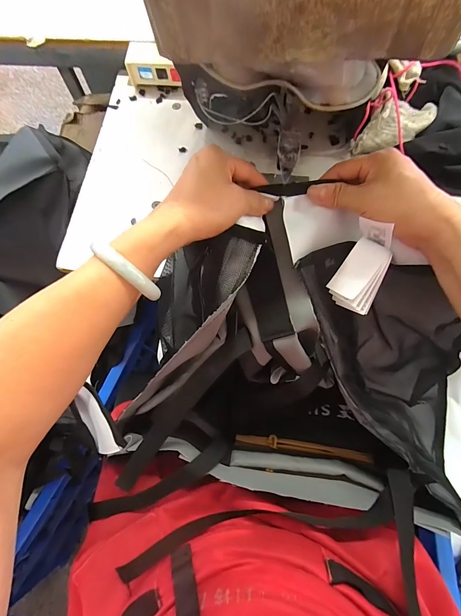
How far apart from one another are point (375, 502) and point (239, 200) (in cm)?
39.0

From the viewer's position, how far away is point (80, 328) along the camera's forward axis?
0.224m

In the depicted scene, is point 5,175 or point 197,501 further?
point 5,175

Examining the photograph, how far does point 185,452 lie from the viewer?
1.299 ft

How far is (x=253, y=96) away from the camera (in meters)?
0.507

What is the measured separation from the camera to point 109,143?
0.501m

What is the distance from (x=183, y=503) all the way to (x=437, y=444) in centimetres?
38.8

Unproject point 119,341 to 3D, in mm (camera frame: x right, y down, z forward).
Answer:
(-245, 73, 659)

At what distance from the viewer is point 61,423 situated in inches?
17.02

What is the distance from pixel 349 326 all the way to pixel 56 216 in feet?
1.580

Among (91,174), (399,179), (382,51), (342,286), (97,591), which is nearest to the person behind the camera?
(382,51)

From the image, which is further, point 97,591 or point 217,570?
point 97,591

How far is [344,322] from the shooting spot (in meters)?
0.334

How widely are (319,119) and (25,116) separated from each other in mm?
1627

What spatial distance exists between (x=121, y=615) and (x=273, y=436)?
0.269 meters

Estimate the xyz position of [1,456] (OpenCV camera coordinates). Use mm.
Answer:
(-151, 98, 198)

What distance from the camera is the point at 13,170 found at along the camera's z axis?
460 millimetres

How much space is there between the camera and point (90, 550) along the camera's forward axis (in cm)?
40.7

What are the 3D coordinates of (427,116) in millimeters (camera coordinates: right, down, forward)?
(282, -274, 430)

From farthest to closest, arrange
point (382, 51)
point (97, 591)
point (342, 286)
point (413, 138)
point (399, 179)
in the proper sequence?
point (413, 138) > point (97, 591) > point (342, 286) > point (399, 179) > point (382, 51)

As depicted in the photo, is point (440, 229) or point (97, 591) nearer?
point (440, 229)

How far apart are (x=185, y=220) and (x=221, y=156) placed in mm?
73

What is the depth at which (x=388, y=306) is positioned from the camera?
1.049 feet
